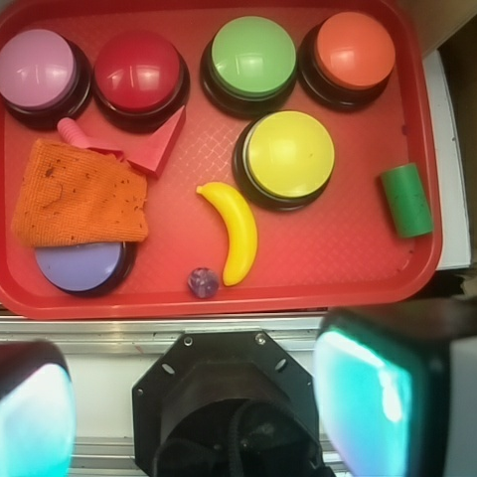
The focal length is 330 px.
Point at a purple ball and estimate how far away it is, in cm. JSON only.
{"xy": [203, 280], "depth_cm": 26.8}
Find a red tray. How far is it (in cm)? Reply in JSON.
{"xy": [410, 268], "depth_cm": 28.9}
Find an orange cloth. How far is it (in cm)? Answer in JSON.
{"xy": [83, 196], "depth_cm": 23.4}
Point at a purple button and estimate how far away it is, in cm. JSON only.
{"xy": [79, 266], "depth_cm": 25.9}
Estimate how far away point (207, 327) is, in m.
0.27
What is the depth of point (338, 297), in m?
0.28
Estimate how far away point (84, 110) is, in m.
0.29
